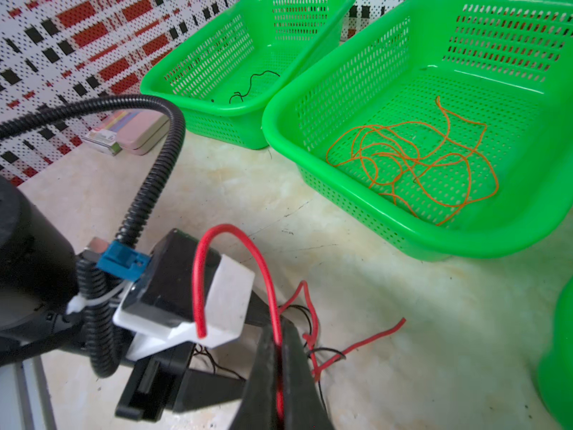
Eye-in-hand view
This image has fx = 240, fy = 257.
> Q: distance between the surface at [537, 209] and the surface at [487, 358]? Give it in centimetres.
around 11.9 centimeters
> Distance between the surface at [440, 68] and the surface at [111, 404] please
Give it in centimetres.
around 60.8 centimeters
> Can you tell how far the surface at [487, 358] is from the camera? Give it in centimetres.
around 20.2 centimeters
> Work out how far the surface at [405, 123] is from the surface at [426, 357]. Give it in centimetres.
around 28.3 centimeters
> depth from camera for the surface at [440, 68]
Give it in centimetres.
around 40.5 centimeters
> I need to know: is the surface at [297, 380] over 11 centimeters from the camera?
no
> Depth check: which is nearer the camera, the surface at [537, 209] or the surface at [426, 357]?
the surface at [537, 209]
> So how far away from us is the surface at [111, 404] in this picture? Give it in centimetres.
around 22.8 centimeters
